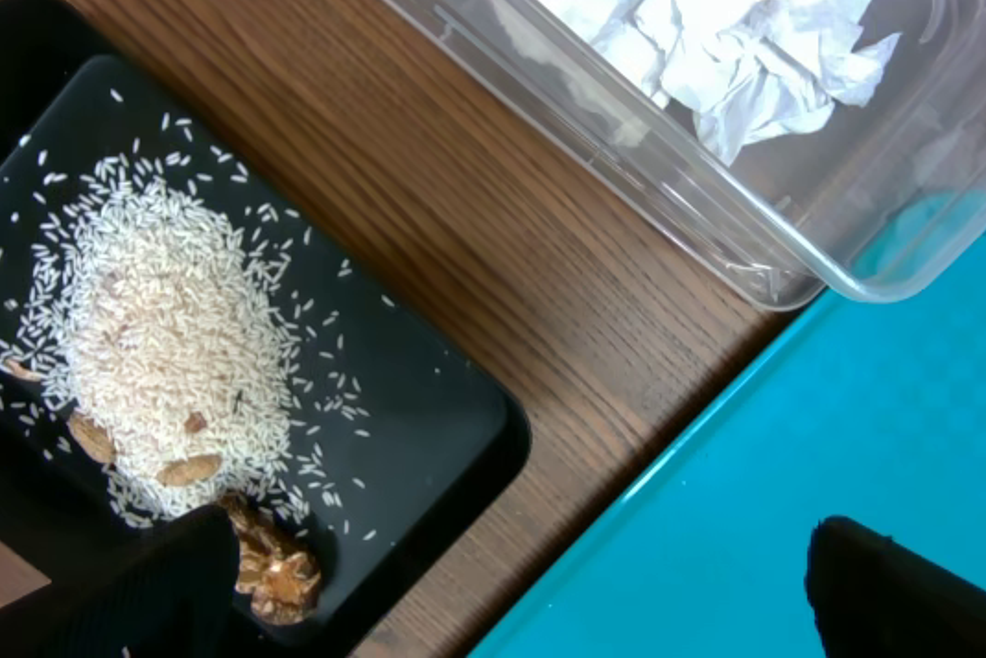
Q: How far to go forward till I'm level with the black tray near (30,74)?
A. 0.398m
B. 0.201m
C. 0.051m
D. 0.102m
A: B.
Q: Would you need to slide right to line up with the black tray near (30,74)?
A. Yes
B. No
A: B.
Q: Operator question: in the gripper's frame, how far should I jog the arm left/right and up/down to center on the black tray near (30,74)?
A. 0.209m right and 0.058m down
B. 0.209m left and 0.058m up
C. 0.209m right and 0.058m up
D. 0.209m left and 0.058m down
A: B.
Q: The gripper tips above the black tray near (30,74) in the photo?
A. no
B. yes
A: A.
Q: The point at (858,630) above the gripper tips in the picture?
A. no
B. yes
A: A.
